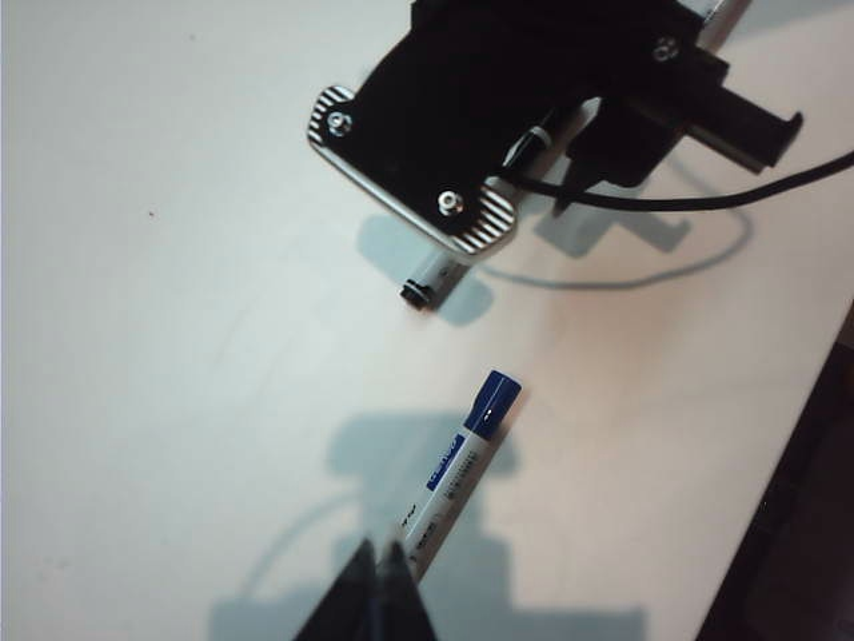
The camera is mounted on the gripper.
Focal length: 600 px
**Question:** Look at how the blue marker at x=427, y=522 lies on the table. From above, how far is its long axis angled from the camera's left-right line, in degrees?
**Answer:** 58

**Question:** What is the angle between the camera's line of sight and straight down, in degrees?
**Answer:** 17

